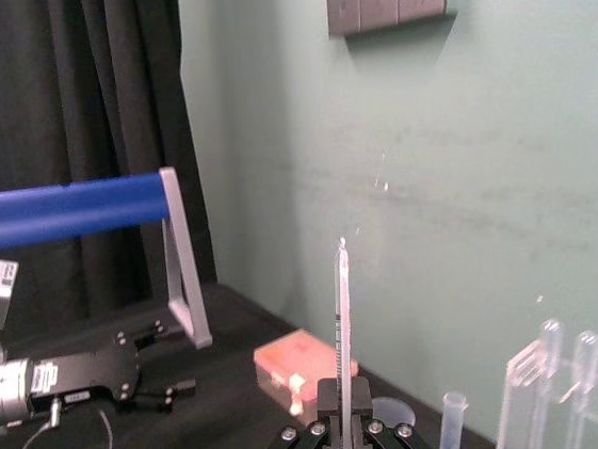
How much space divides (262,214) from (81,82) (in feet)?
1.841

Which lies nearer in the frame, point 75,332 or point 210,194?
point 75,332

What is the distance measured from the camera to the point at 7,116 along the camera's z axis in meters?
1.088

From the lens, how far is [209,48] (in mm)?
1280

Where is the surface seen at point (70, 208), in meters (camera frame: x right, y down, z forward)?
(-0.310, -0.021, 0.584)

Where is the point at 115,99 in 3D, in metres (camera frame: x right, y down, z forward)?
(-0.424, -0.289, 0.999)

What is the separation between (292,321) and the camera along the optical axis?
1264 millimetres

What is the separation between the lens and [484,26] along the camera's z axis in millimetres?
618

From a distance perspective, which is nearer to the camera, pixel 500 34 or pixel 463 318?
pixel 500 34

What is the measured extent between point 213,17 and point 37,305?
934 millimetres

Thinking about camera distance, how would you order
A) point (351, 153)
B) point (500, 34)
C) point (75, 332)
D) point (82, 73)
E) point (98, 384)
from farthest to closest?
point (82, 73), point (351, 153), point (75, 332), point (500, 34), point (98, 384)

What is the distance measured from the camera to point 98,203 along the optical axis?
0.600m

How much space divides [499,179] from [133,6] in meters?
0.794

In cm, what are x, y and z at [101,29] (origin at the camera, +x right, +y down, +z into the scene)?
(-43.1, -42.7, 94.8)

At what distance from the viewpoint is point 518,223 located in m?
0.638

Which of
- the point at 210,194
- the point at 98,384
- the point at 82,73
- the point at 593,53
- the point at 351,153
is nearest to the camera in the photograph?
the point at 98,384

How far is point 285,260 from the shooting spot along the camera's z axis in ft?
3.999

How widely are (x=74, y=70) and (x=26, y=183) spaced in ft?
1.118

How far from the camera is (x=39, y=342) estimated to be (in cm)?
71.7

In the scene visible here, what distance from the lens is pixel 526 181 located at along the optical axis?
61.6 cm

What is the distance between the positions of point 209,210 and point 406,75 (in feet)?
3.187

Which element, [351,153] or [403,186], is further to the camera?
[351,153]

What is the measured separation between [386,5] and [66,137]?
0.810 m
